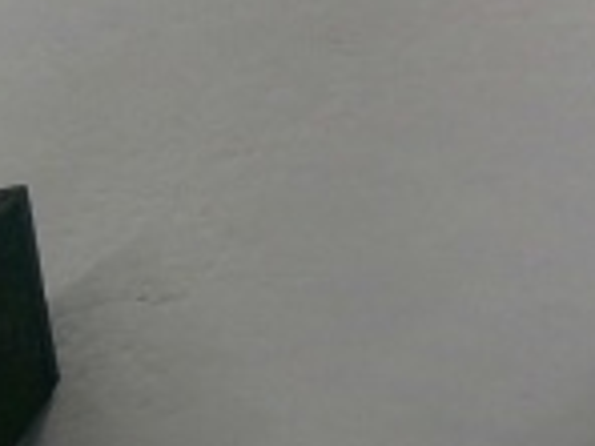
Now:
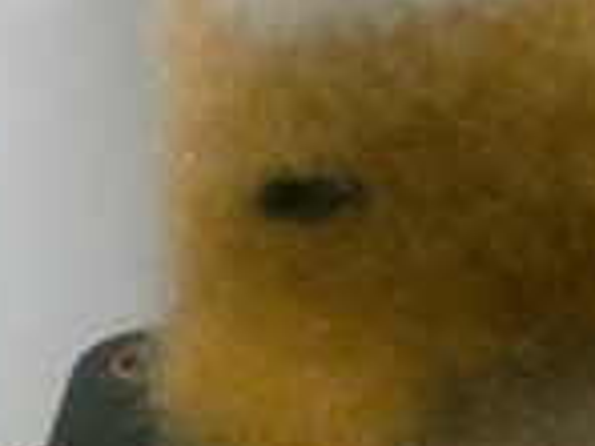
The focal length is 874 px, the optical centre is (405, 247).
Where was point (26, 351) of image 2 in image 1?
out of view
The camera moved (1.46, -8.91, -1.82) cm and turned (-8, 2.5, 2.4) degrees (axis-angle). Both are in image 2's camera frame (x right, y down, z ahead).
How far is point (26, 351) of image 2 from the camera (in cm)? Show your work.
Same point in image 1: out of view, so can't triangulate
Depth by eye ≈ 13.6 cm
